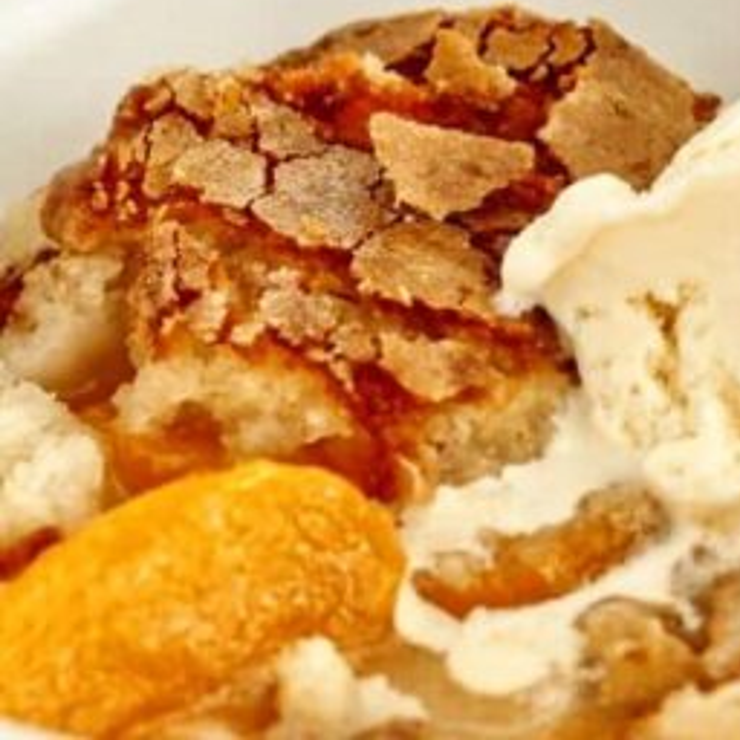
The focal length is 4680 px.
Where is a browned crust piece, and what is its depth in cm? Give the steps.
Position in the image: (354, 235)
Opposite edges: (117, 362), (677, 79)
Span in pixels = √((677 - 117)² + (362 - 79)²) = 627 px
Real span ≈ 5.8 cm
Depth = focal length × real span / span in pixels = 4680 × 5.8 / 627 = 43.3 cm
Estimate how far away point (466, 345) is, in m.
0.422
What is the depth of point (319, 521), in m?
0.406
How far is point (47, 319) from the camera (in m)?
0.430
